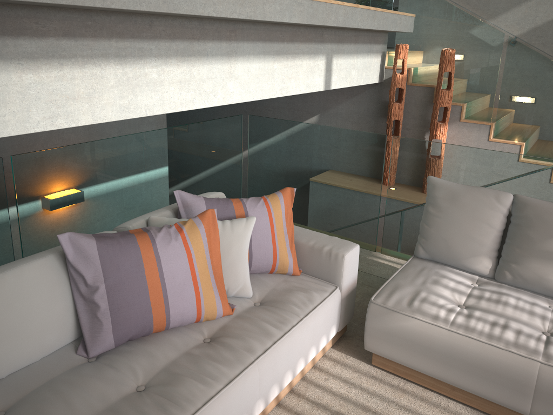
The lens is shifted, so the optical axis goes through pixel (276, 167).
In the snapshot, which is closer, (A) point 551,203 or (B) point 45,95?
(B) point 45,95

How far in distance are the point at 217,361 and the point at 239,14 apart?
6.39ft

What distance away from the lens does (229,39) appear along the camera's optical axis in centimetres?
327

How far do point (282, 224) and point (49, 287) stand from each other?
1.18 meters

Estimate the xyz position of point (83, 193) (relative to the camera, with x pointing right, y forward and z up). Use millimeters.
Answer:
(-1260, 3122, -168)

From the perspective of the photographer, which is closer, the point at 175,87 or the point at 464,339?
the point at 464,339

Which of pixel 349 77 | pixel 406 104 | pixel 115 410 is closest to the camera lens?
pixel 115 410

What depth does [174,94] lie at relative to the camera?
294 centimetres

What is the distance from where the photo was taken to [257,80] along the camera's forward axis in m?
3.62

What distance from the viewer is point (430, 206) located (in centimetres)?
287

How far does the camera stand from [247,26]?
3413mm

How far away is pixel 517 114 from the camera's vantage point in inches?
198

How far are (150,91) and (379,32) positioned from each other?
3349 mm

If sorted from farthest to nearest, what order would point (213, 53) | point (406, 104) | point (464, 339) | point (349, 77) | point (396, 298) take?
point (406, 104), point (349, 77), point (213, 53), point (396, 298), point (464, 339)

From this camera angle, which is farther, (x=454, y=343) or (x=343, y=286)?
(x=343, y=286)

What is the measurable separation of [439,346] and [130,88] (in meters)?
2.08

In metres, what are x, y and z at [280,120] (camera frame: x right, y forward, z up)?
(0.04, 4.19, 0.41)

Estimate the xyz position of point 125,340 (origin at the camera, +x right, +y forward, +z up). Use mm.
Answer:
(-628, 1987, -721)

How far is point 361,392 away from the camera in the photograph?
7.72 feet

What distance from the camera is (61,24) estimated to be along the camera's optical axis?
7.43ft

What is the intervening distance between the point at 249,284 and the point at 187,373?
2.11 feet

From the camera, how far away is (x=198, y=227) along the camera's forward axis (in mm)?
2203

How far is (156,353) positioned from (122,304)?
0.79 ft
